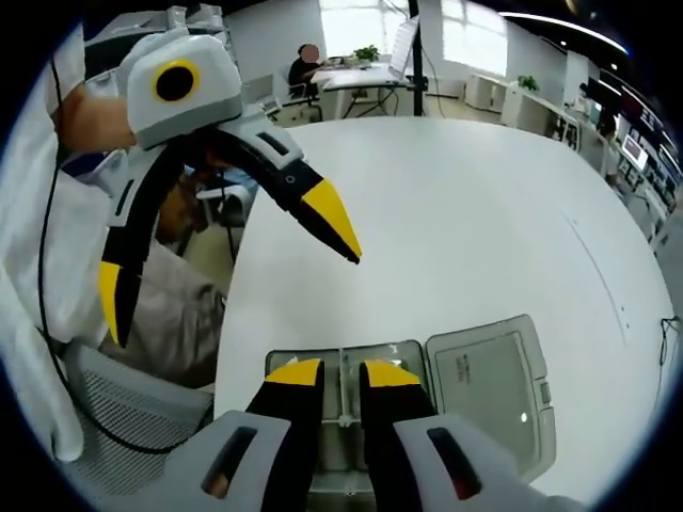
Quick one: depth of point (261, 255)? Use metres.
About 0.276 metres.
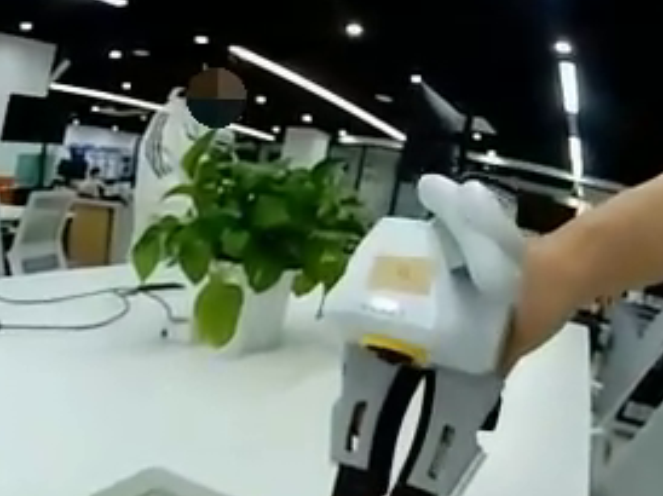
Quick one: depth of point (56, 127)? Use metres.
About 3.419 metres.
